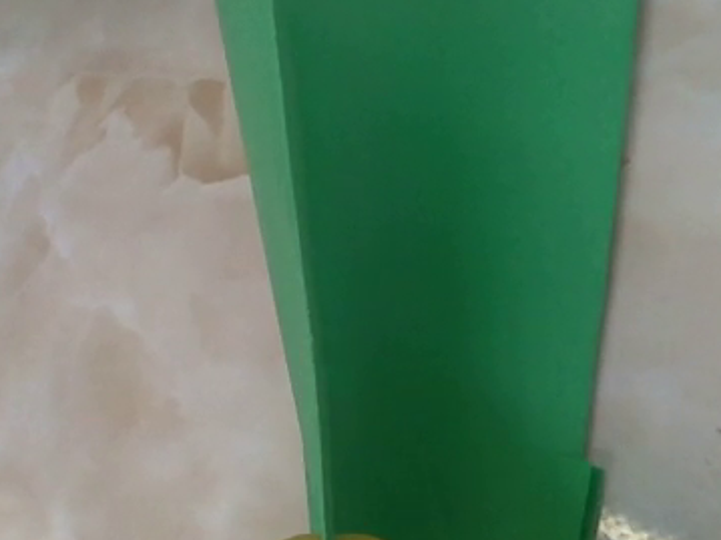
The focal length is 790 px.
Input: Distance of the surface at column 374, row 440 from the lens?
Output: Roughly 4.1 in from the viewpoint.
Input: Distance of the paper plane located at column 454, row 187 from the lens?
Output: That's 4.5 in.
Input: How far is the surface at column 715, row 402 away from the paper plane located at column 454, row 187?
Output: ~1.8 in
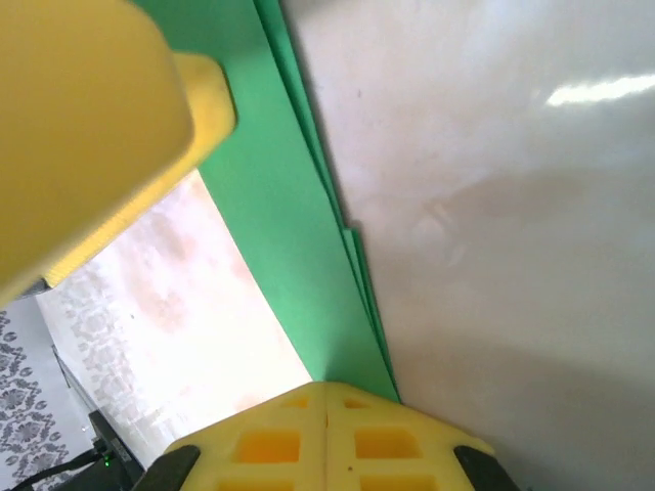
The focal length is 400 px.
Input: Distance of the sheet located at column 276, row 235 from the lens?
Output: Roughly 3.4 in from the viewpoint.
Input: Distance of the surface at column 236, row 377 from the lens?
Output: That's 5.2 in.
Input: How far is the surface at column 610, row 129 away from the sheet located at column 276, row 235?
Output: ~2.4 in
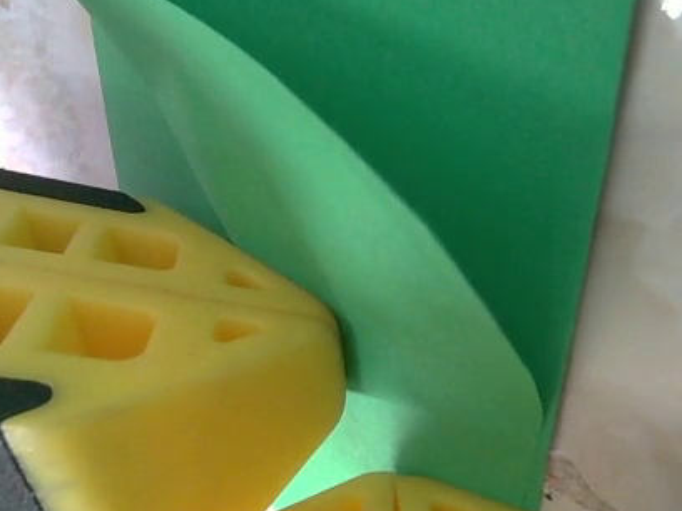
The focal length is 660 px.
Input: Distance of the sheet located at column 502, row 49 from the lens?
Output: Roughly 2.2 in from the viewpoint.
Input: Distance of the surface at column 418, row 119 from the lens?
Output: That's 2.6 in.
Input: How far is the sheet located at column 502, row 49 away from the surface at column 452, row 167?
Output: ~0.5 in
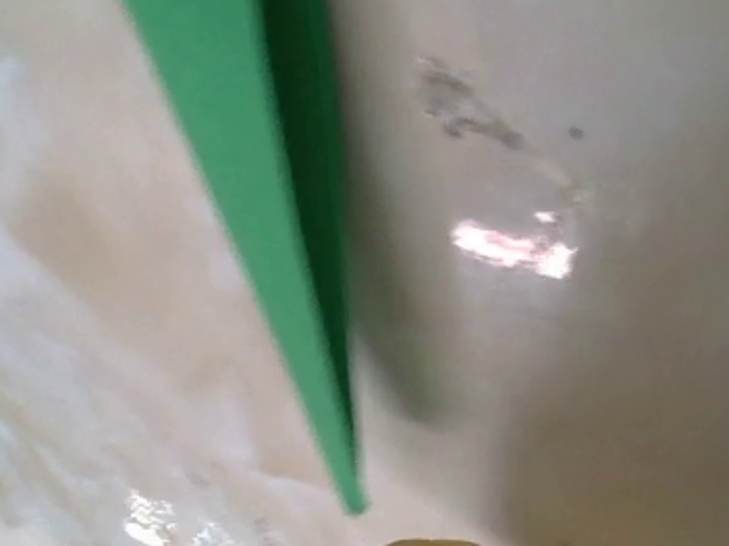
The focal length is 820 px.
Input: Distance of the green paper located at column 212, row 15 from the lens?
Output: Roughly 3.4 in from the viewpoint.
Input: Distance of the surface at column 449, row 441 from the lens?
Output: That's 3.7 in.
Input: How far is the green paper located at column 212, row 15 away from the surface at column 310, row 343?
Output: ~1.5 in
